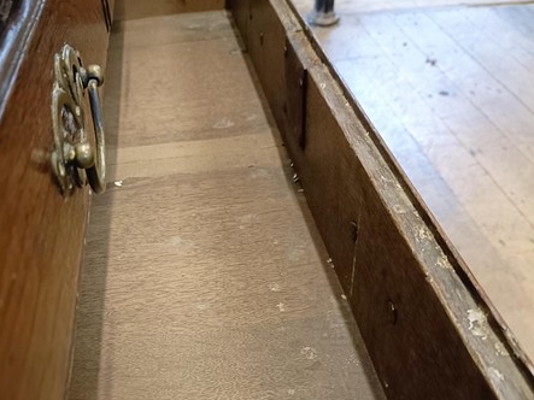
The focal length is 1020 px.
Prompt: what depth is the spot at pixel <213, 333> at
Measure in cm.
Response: Approx. 69.5 centimetres.

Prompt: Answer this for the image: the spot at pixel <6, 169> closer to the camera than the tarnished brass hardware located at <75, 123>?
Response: Yes.

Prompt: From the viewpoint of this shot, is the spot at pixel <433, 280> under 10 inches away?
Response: No.

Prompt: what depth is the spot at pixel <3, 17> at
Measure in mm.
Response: Approx. 490 millimetres.

